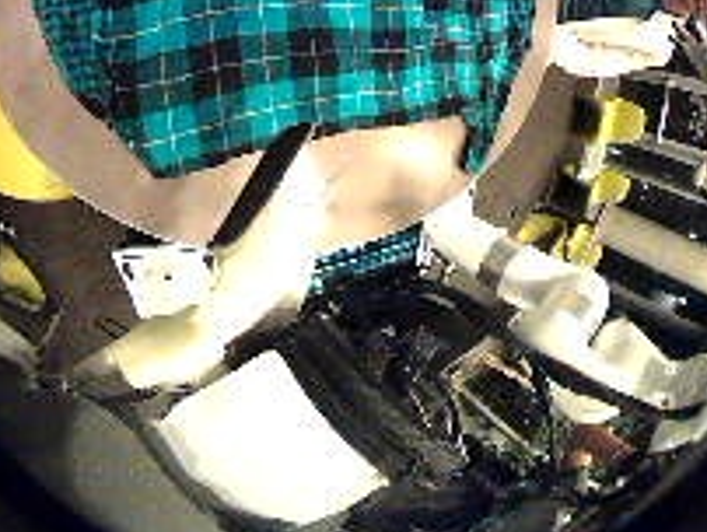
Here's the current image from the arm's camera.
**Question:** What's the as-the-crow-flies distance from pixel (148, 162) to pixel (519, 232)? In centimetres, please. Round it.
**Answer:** 301 centimetres.

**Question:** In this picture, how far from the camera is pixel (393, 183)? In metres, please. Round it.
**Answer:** 0.31 metres.

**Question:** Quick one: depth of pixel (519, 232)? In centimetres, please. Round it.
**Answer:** 253 centimetres.

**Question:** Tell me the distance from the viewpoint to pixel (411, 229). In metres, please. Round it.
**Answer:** 0.48 metres.

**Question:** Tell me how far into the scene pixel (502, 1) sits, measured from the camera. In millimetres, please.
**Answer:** 194 millimetres.

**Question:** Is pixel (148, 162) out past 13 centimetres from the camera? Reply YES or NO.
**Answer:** YES.

